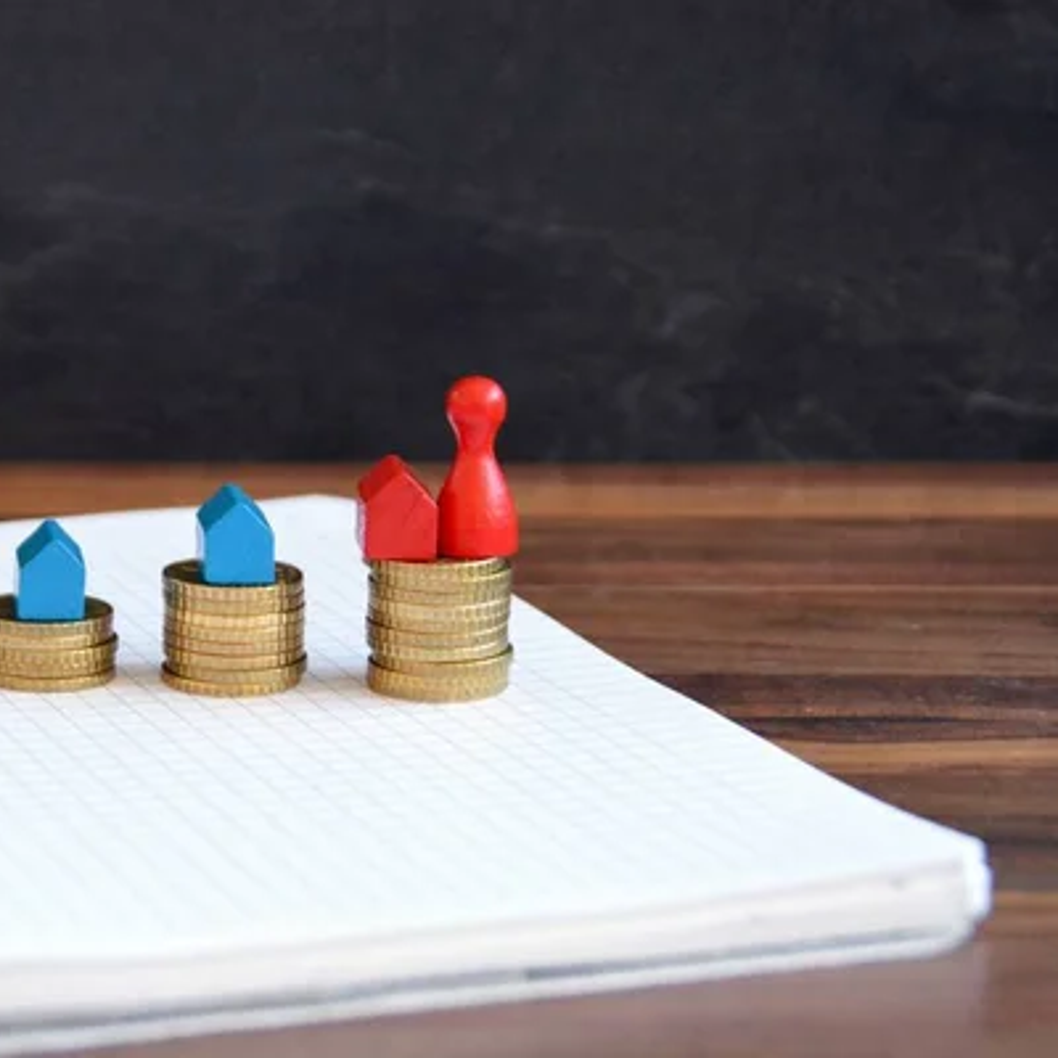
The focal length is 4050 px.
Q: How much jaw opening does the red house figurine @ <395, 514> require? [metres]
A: 0.011
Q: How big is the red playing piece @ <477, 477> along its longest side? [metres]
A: 0.025
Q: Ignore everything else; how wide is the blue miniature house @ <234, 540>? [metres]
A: 0.011
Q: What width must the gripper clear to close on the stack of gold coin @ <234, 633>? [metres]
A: 0.019
